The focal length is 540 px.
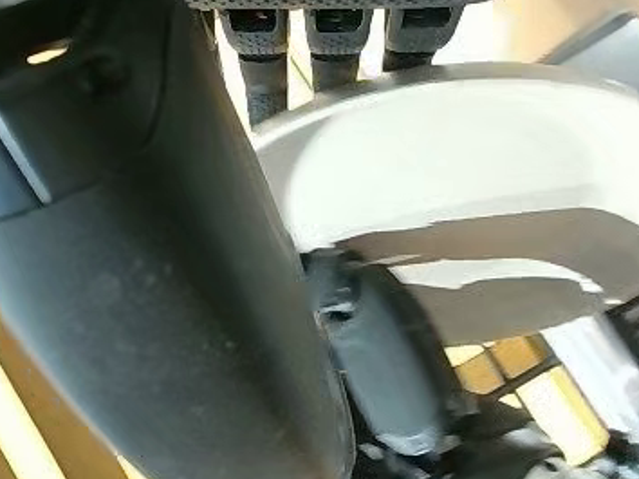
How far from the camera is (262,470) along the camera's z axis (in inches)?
3.13

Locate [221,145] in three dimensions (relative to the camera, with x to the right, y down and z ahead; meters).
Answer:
(-0.011, -0.010, 0.057)

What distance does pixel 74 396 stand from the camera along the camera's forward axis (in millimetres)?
64

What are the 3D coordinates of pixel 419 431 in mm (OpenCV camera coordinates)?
(39, 74, 218)

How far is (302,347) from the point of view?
7.7cm

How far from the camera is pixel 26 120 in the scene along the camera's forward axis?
4.4 centimetres

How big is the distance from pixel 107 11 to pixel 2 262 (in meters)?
0.026

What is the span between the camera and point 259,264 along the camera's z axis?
66mm

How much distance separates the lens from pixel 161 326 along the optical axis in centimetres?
5.8

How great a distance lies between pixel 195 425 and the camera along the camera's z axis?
2.70 inches

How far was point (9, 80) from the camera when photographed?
4.3 centimetres

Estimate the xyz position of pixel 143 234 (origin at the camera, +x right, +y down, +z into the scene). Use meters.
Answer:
(-0.017, -0.001, 0.052)

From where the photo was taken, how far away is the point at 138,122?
0.156 ft
